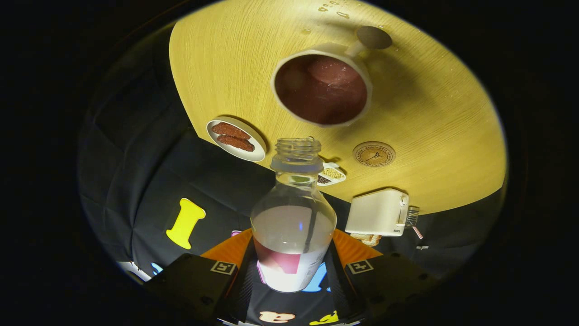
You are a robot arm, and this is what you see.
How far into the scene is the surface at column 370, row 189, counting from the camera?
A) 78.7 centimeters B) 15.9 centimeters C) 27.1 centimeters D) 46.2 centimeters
D) 46.2 centimeters
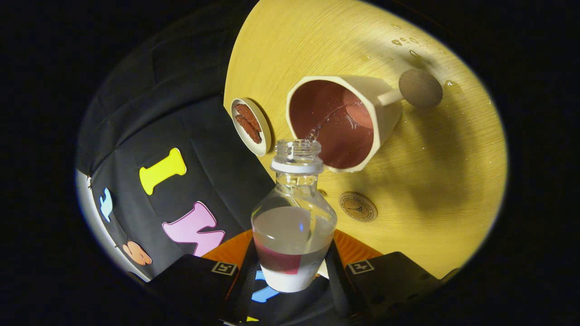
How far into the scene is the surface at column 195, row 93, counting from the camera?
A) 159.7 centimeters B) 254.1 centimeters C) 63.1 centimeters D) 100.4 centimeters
C) 63.1 centimeters
